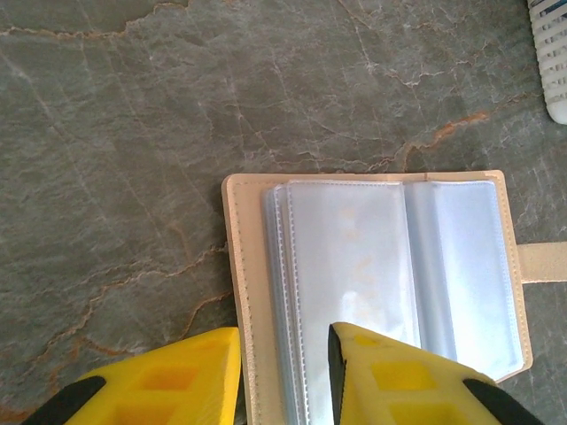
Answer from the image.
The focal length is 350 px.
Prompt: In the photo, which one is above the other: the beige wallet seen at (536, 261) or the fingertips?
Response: the beige wallet seen at (536, 261)

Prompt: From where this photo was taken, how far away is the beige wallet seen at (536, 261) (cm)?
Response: 19.1

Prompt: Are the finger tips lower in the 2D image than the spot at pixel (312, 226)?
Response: yes

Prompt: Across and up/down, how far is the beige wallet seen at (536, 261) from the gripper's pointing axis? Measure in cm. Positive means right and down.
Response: 14.0, 3.5

